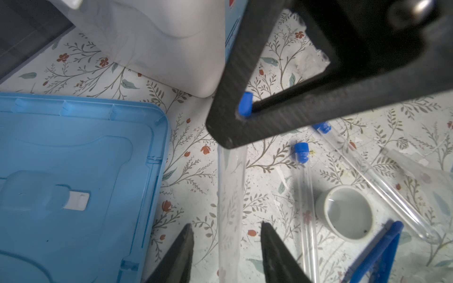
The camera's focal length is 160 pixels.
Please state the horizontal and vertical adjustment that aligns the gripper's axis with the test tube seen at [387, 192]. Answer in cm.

18.3 cm to the right, 4.0 cm down

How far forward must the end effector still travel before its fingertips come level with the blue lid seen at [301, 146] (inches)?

4.0 in

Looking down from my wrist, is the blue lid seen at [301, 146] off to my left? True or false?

false

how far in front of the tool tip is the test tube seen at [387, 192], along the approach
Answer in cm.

7.3 cm

